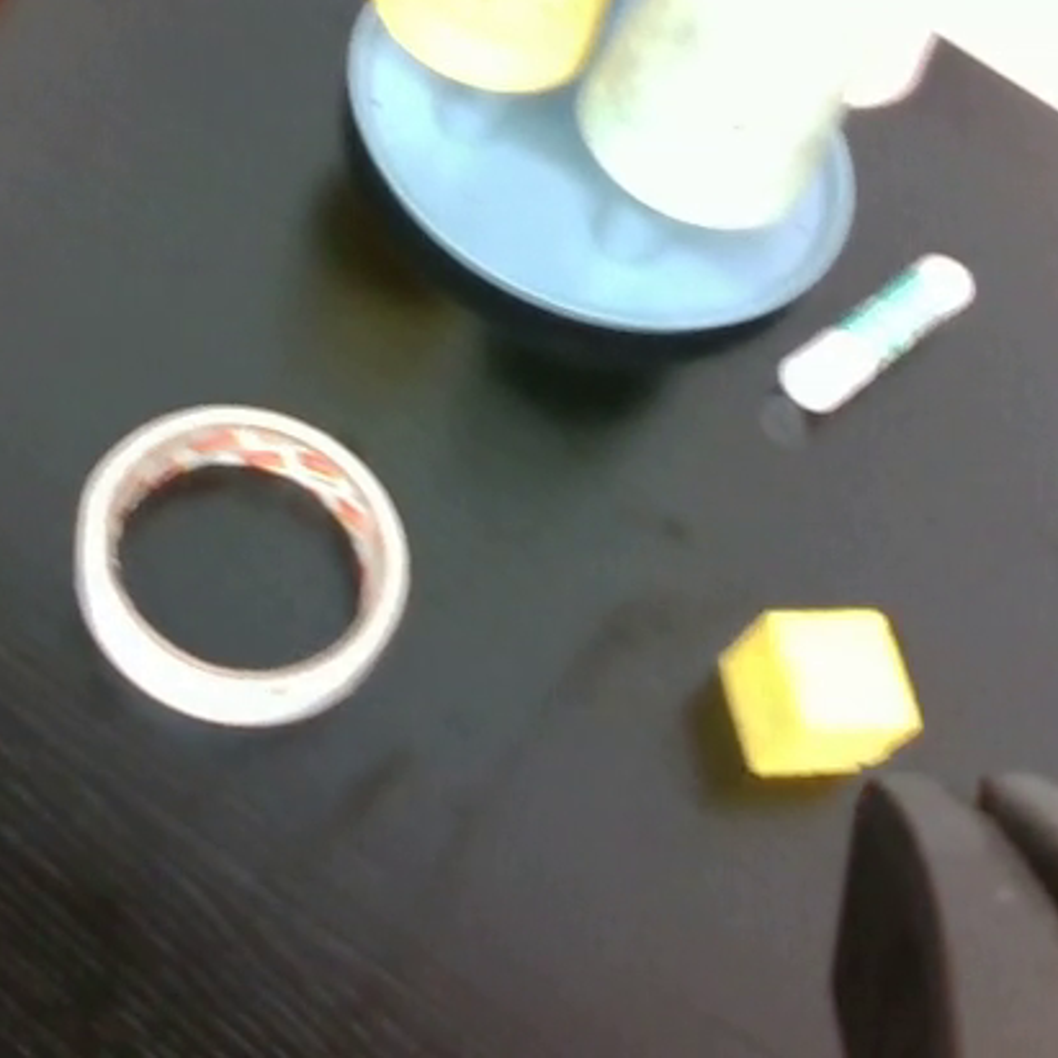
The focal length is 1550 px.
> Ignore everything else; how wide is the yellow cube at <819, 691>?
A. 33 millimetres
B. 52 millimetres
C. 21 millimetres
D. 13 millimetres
B
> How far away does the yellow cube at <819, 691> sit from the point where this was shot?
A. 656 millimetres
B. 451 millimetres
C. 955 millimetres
B
